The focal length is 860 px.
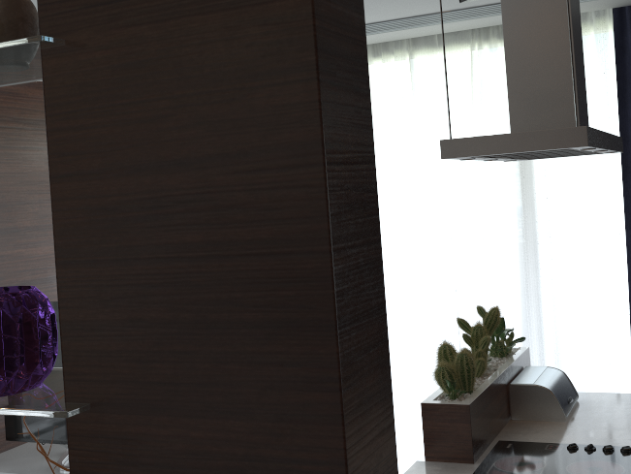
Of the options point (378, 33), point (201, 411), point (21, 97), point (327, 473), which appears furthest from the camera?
point (21, 97)

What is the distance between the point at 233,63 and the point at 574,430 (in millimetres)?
2907

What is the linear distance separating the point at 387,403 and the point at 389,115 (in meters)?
4.19

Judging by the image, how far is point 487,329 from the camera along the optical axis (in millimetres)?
3455

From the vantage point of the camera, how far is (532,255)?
180 inches

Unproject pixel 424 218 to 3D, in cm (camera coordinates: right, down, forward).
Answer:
(62, -11, 485)

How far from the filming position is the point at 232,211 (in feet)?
2.29

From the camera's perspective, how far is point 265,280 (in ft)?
2.26

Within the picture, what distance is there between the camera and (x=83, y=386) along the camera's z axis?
2.55 feet

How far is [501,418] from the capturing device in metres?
3.36

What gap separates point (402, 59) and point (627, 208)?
4.80 ft

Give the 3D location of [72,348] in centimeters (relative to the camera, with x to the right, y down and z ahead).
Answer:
(-22, 10, 78)

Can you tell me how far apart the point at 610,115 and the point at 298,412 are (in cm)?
400

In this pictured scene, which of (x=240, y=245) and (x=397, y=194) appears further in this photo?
(x=397, y=194)

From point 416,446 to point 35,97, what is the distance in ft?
9.61

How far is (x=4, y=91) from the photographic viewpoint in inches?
183

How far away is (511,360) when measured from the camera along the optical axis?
11.9ft

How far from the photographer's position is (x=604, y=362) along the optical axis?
4.47 metres

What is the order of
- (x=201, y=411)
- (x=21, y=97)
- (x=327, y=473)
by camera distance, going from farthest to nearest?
(x=21, y=97), (x=201, y=411), (x=327, y=473)

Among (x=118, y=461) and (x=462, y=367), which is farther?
(x=462, y=367)

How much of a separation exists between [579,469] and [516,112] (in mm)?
1248

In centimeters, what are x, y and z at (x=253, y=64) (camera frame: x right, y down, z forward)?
(-5, -14, 68)
